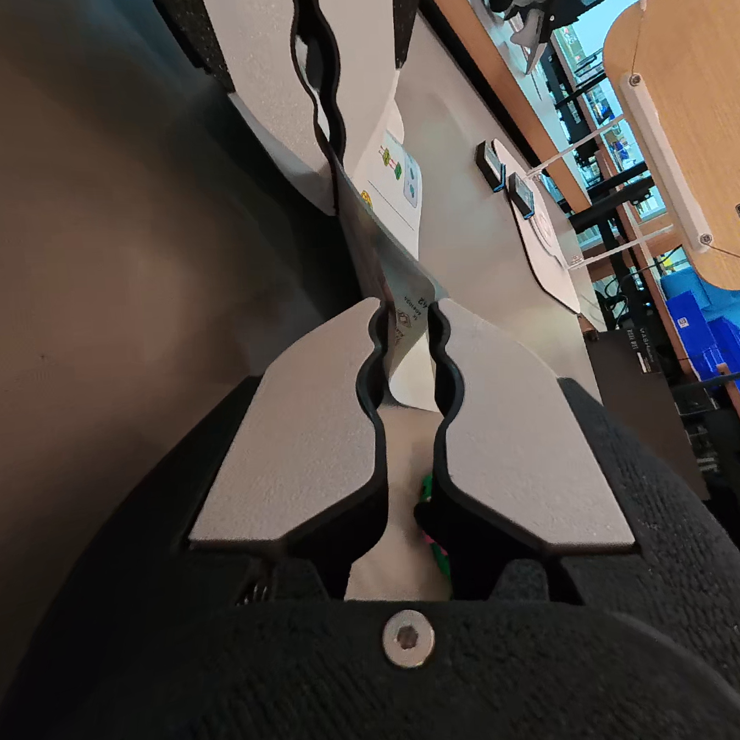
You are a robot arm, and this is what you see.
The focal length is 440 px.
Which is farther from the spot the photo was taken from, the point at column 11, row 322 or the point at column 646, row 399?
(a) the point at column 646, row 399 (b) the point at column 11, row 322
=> a
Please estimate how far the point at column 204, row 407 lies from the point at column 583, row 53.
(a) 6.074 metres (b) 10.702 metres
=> a
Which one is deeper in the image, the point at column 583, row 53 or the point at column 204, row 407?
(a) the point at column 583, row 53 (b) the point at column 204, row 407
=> a
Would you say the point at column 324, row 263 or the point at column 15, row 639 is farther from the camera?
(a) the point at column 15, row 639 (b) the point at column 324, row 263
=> b
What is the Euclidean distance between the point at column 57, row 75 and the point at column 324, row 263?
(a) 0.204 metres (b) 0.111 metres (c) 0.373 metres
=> b
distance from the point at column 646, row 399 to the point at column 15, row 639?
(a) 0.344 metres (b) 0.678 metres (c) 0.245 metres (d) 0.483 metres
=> b
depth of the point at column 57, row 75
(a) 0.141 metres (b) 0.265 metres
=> a
